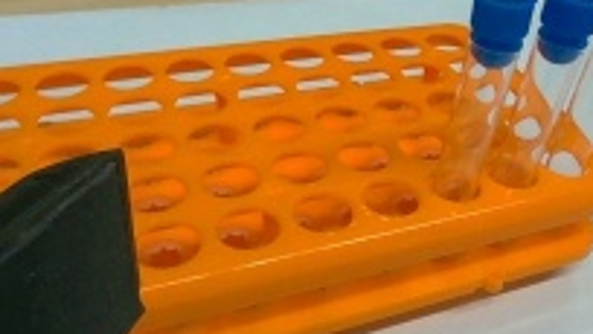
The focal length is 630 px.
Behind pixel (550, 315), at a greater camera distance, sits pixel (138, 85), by 40 millimeters.
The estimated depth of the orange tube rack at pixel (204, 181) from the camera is 200 millimeters.
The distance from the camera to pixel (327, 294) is 192 millimeters.
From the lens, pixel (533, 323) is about 216 millimeters away.
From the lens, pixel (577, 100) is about 192 millimeters away.
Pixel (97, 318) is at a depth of 81 millimeters.
